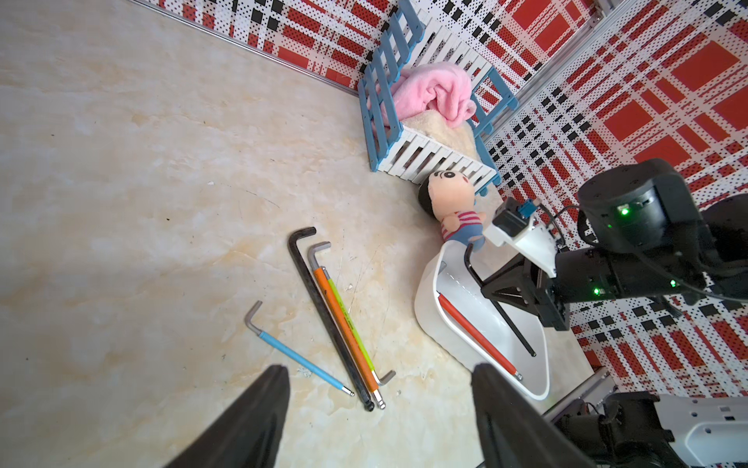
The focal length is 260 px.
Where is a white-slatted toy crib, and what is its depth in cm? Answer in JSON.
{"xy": [419, 151], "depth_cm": 53.0}
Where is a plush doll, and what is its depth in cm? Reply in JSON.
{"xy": [445, 192], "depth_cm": 50.4}
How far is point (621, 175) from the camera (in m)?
0.24
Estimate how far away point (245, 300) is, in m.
0.29
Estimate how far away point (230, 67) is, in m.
0.47
